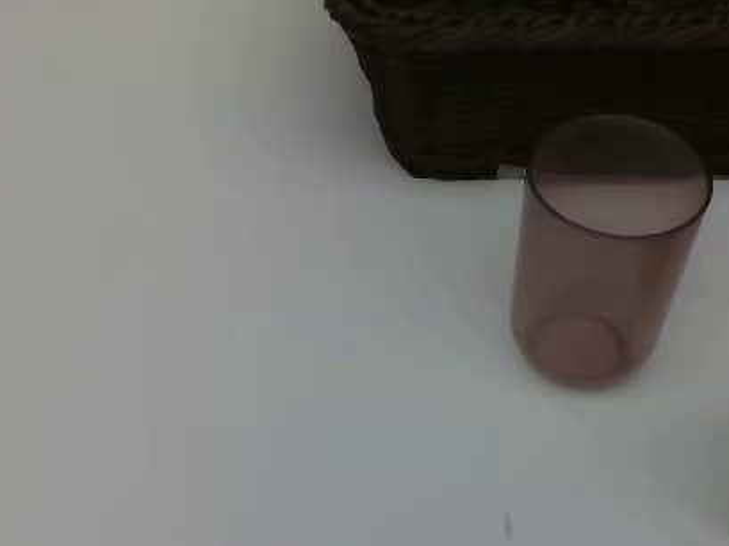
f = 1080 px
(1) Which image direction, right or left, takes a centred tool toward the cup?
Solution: right
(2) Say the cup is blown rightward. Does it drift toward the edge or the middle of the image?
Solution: the edge
